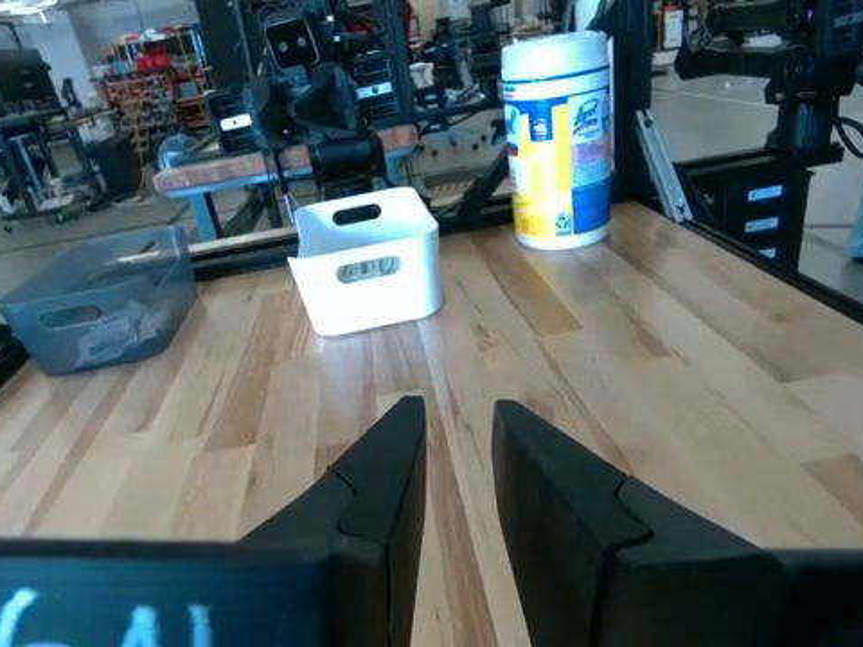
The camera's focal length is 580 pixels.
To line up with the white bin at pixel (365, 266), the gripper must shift left.
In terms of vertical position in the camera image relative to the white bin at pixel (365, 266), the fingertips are further down.
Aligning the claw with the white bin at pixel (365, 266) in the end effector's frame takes 0.06 metres left and 0.07 metres down.
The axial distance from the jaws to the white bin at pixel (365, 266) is 0.41 metres.
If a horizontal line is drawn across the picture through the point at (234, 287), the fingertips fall below it.
